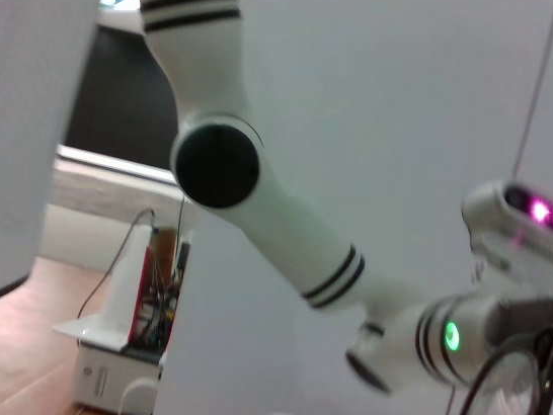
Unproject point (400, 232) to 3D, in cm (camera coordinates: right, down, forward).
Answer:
(14.5, 2.9, 71.4)

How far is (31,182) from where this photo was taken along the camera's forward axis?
0.247 m

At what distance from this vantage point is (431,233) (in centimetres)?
71.0

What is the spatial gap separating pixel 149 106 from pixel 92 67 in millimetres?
317

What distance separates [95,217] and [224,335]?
5.969ft

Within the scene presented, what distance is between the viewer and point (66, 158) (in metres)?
2.728

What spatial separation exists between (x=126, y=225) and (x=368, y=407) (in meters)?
1.873

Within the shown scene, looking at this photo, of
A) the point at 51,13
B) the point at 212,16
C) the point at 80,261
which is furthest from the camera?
the point at 80,261

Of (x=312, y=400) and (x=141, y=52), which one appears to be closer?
(x=312, y=400)

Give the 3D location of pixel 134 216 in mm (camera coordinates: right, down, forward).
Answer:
(-583, 35, 2521)

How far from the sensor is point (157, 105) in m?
2.776

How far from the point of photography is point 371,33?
0.705 meters

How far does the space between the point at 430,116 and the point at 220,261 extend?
11.93 inches

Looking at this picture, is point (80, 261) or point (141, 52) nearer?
point (80, 261)

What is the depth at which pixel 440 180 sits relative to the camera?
0.705 meters

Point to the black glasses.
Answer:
(501,406)

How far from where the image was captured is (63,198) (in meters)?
2.500

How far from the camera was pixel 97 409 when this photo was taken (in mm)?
1627
